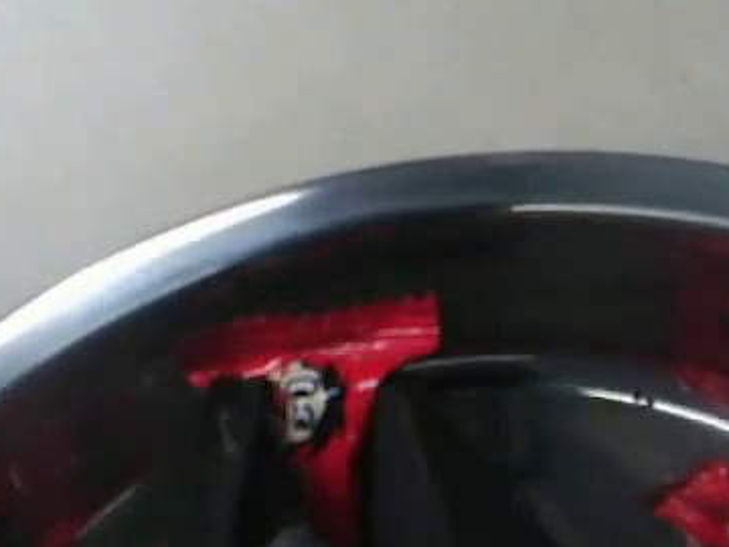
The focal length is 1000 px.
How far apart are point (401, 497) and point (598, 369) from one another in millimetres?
58

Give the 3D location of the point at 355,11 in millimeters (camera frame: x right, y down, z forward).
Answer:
(-1, -43, 162)

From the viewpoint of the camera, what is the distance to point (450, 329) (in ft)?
0.45

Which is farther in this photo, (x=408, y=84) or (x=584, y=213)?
(x=408, y=84)

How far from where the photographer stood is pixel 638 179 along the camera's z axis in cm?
11.7

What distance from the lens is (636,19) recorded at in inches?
6.27

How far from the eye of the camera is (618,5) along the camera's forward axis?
0.16 m

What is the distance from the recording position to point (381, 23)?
0.531ft

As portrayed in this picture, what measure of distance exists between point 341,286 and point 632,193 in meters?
0.04

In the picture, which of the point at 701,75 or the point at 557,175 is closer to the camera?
the point at 557,175

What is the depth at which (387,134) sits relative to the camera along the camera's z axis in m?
0.16

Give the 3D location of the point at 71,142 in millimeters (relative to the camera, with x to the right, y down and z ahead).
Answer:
(-48, -21, 162)

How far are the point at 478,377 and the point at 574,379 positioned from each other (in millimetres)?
13

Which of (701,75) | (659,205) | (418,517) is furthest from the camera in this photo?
(701,75)

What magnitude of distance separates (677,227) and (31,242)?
0.10m

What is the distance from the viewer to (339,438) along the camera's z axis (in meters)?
0.12

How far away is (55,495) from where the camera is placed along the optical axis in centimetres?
13.8

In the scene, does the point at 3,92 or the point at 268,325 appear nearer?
the point at 268,325

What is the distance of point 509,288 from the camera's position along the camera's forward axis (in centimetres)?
13.1

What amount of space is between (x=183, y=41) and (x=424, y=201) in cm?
6.6

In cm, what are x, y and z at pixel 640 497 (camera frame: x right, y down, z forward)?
(3.7, 3.0, 14.1)

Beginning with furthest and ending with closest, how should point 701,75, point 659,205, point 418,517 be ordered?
point 701,75 → point 659,205 → point 418,517

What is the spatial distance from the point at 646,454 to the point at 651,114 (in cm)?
5.2
